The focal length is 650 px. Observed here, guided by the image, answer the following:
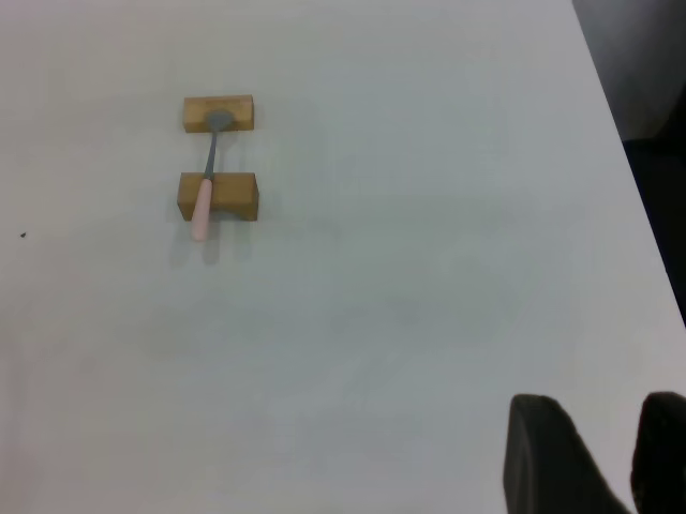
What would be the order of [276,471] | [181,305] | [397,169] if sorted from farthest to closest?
[397,169] > [181,305] > [276,471]

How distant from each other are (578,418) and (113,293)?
36.3 centimetres

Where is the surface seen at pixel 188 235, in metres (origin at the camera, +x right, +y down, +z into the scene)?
(-0.124, -0.023, 0.544)

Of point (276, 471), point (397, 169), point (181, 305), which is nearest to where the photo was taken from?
point (276, 471)

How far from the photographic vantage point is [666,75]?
1038mm

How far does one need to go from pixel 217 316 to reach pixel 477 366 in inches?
7.99

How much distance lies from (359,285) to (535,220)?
16.2cm

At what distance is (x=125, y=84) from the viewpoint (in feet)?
2.051

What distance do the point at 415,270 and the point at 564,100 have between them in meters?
0.238

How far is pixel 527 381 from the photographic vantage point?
1.590 ft

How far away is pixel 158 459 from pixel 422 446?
0.606ft

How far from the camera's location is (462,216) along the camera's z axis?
0.555 metres

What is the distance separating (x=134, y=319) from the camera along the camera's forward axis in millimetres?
506

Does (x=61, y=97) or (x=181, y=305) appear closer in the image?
(x=181, y=305)

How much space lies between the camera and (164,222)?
55.0 cm

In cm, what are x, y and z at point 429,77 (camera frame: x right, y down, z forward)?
(8.9, -18.0, 63.3)

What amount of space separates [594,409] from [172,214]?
366mm

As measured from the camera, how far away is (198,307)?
0.512 meters

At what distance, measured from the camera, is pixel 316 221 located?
55.2cm

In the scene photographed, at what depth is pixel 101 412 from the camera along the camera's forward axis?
0.471m

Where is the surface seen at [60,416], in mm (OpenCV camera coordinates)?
(-198, 110, 469)

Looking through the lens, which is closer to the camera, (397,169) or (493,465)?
(493,465)

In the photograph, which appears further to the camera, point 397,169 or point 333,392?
point 397,169
